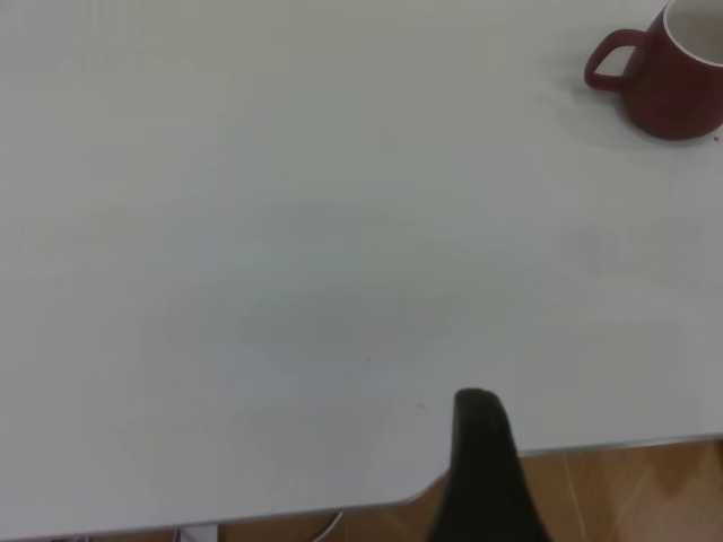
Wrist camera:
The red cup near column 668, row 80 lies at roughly 53.3 centimeters from the camera.
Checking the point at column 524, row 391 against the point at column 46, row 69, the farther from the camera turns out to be the point at column 46, row 69.
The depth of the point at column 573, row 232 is 54.2 centimeters.
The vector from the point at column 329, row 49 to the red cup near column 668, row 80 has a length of 28.2 centimeters.
